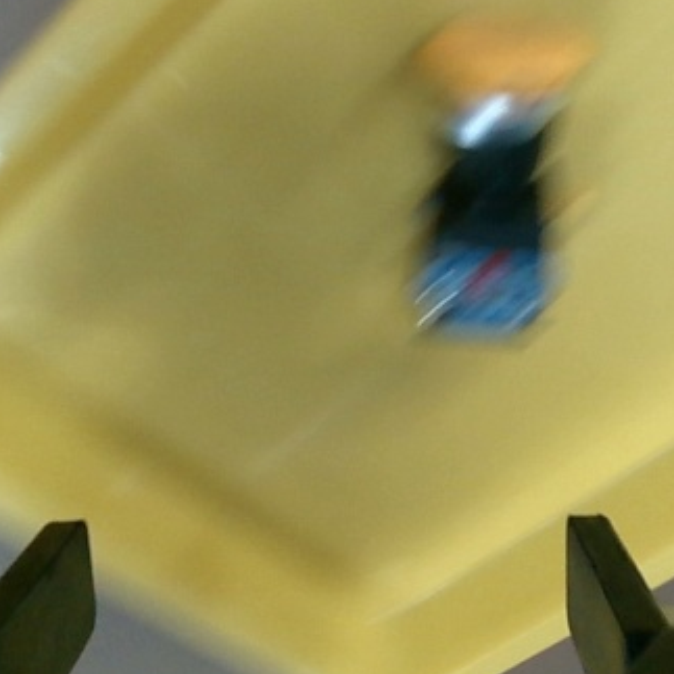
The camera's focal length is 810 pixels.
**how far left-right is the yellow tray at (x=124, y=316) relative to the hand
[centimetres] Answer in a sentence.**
Lining my fingers up with the yellow tray at (x=124, y=316) takes a sideways move of 6.7 centimetres left.

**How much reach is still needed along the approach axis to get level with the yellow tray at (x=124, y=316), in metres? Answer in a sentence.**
The remaining forward travel before the fingers are even with the yellow tray at (x=124, y=316) is 0.087 metres.

